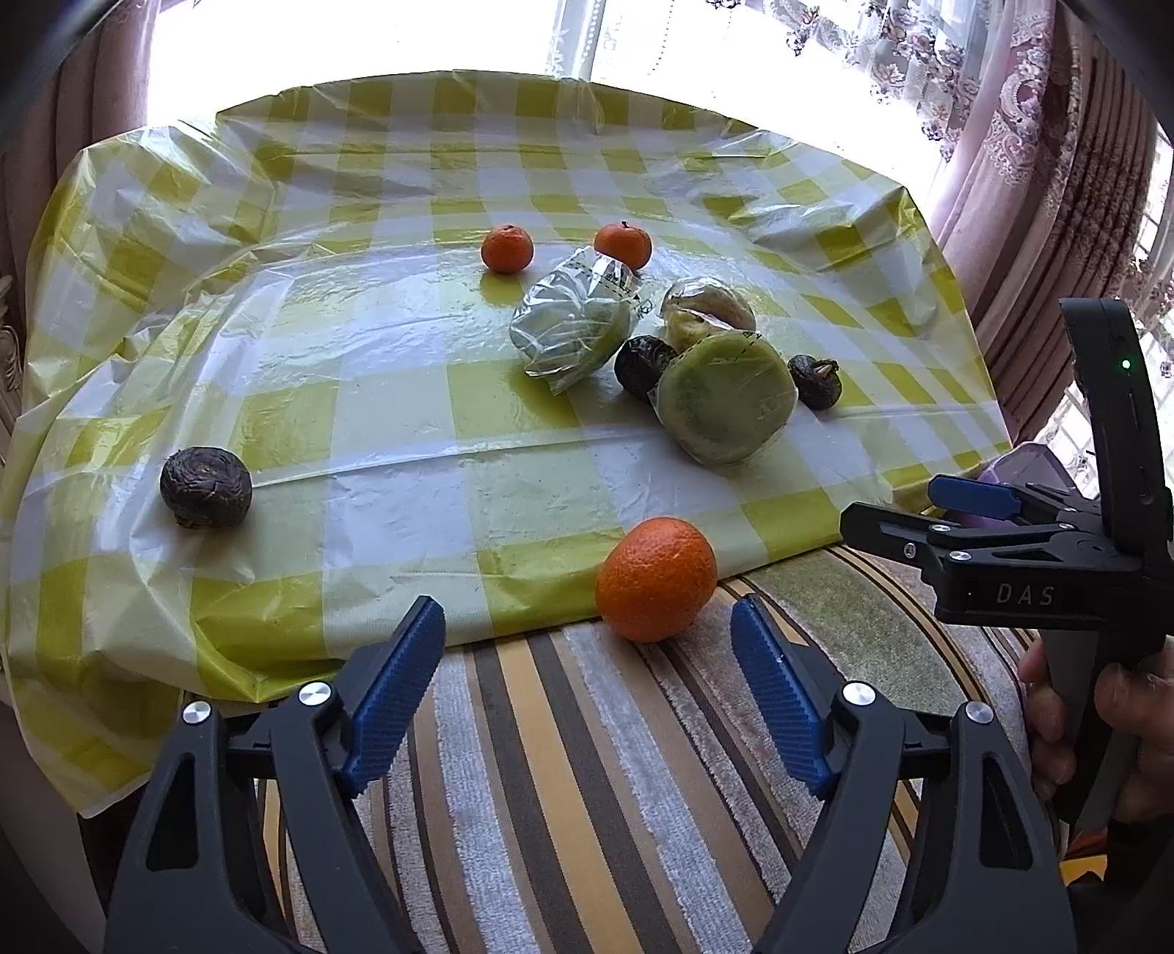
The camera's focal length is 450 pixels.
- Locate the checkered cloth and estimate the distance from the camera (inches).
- (353, 412), 7 inches
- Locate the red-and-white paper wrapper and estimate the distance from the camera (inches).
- This photo doesn't show any red-and-white paper wrapper.
